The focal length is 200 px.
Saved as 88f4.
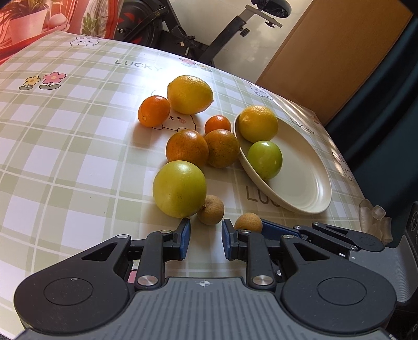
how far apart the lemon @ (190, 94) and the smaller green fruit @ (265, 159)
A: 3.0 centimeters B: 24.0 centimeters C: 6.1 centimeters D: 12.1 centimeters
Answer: D
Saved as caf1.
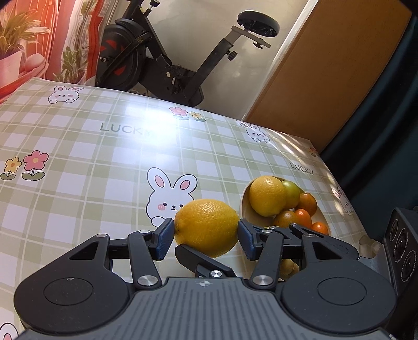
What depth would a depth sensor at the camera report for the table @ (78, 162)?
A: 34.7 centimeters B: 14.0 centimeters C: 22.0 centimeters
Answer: C
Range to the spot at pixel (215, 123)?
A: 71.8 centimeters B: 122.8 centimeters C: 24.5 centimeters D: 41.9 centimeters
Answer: D
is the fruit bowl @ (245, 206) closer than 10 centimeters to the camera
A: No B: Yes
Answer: A
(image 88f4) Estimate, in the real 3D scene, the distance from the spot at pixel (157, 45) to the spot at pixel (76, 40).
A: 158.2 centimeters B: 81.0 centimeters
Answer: B
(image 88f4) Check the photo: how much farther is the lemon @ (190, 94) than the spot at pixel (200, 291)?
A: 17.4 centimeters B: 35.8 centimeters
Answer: A
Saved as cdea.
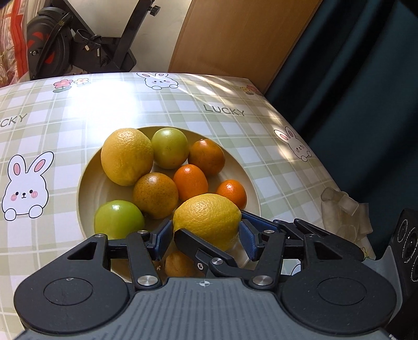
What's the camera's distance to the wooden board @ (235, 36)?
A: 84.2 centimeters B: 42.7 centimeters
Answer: B
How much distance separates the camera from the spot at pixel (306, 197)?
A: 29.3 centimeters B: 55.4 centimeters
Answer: A
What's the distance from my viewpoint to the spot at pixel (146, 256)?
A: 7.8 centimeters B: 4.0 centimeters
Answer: A
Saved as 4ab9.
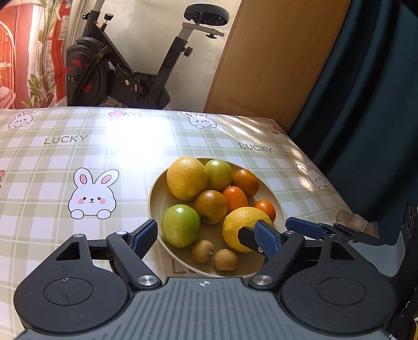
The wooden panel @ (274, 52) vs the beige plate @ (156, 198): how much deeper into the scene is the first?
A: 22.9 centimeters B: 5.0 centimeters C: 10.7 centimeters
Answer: A
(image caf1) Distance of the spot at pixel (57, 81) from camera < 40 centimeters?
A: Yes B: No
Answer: B
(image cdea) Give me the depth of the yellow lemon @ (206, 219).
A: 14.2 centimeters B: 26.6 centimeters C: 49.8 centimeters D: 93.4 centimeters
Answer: A
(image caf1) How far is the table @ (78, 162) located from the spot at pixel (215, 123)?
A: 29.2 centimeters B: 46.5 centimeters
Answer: A
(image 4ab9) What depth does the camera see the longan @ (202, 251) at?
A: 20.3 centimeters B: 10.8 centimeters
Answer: A
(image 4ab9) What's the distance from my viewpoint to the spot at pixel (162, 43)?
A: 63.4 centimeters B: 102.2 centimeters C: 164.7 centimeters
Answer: B
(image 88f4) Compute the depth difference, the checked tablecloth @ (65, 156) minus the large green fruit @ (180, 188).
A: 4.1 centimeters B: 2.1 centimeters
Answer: B
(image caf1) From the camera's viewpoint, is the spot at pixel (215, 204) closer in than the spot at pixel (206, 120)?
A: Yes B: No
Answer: A
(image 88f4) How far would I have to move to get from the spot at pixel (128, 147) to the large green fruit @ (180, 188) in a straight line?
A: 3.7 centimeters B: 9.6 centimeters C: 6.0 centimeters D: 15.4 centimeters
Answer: B
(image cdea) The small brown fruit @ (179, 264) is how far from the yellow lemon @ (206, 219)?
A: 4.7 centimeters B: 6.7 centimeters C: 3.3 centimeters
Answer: A
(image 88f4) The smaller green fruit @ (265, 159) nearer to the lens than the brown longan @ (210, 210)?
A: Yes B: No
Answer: B
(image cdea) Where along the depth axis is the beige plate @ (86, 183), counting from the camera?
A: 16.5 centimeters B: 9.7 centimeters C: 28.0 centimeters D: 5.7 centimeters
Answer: A
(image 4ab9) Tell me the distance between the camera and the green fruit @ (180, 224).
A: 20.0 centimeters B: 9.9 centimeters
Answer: A
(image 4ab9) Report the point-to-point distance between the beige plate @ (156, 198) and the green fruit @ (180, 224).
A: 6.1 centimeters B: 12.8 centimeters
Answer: A
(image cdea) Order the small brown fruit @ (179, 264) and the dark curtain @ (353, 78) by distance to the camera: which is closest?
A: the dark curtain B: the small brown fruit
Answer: B
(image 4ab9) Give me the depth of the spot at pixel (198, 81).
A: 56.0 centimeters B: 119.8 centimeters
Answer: B
